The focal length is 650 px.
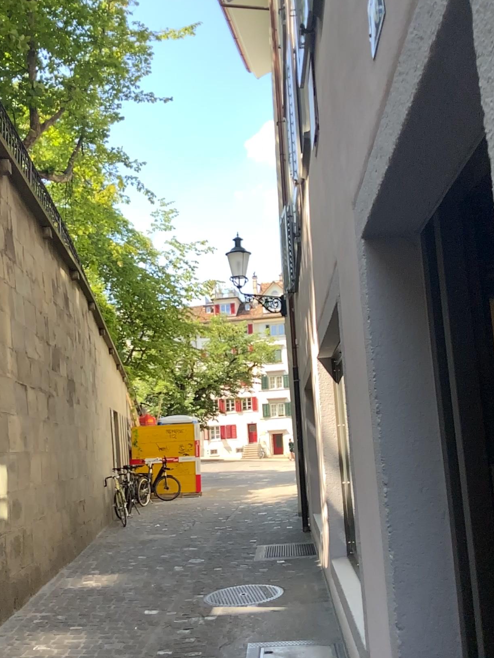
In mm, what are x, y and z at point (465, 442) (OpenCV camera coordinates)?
(645, 334, 1881)

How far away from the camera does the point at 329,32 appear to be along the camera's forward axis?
2.80 m

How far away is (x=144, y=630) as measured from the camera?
4.72 m

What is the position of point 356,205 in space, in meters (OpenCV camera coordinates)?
(0.37, -0.41, 2.17)

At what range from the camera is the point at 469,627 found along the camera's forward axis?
1.89 m

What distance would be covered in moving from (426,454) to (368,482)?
257 millimetres

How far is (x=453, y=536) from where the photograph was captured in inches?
80.3

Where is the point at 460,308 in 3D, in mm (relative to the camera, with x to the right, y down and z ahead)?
(665, -63, 2005)

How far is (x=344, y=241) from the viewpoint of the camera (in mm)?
3267

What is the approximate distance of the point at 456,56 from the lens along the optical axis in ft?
3.96

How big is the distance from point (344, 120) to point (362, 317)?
91cm

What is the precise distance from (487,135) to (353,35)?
1.48m

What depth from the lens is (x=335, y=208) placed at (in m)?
3.40

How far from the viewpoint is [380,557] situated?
6.97 ft

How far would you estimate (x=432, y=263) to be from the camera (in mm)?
2207
